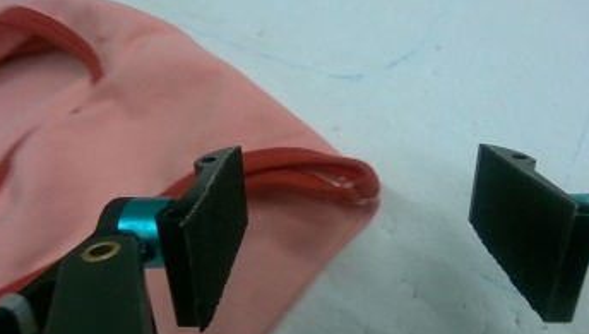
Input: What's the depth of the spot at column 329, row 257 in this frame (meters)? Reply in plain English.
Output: The camera sees the spot at column 329, row 257 at a depth of 0.118 meters.
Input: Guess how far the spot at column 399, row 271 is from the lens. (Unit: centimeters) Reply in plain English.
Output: The estimated depth of the spot at column 399, row 271 from the camera is 11.1 centimeters.
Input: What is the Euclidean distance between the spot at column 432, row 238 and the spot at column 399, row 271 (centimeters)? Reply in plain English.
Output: Between the spot at column 432, row 238 and the spot at column 399, row 271, the distance is 1.5 centimeters.
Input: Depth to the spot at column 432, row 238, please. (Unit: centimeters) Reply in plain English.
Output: The spot at column 432, row 238 lies at roughly 11.4 centimeters from the camera.
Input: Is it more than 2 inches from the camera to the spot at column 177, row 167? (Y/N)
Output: Y
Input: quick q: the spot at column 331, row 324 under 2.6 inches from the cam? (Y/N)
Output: N
